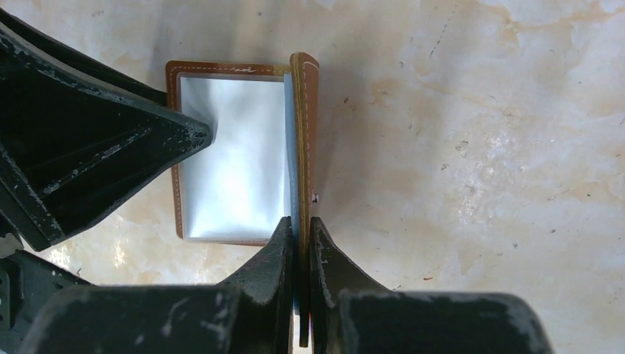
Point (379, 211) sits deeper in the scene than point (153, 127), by 3.4 centimetres.
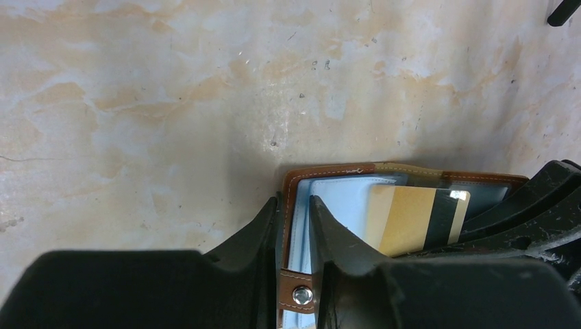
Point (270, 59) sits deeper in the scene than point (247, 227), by 2.9 centimetres.
